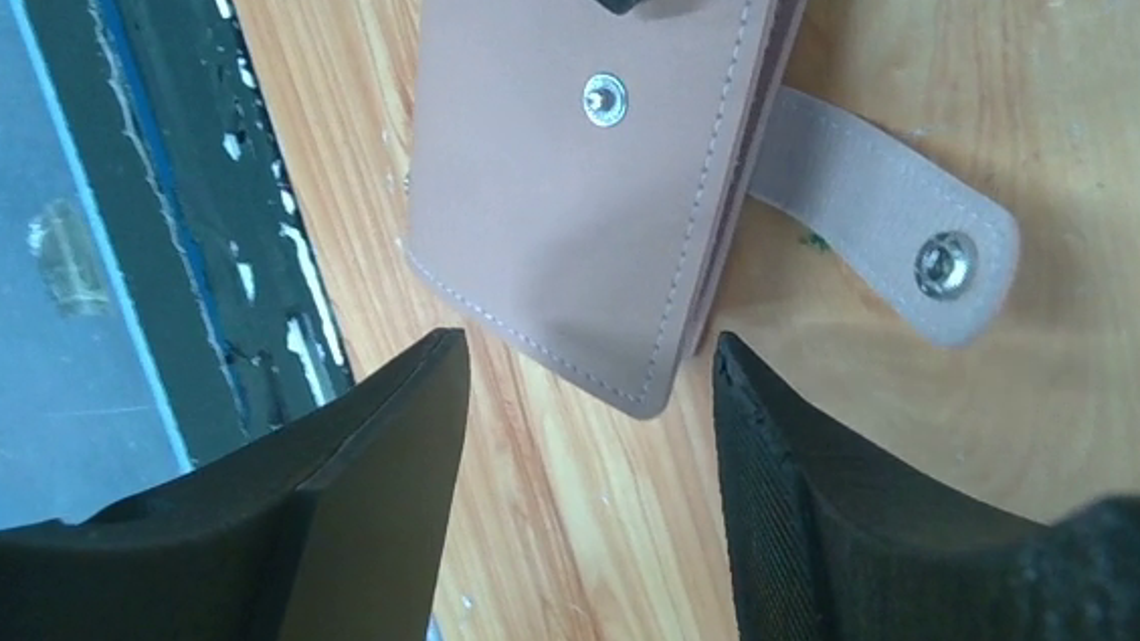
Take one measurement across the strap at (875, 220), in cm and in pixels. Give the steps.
Actual size ~ 2.2 cm
Edge pixels: (848, 262), (920, 154)
Size in pixels = sqrt((920 - 848)**2 + (262 - 154)**2) = 130 px
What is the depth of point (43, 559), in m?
0.04
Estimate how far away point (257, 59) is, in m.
0.24
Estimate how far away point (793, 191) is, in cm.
15.6
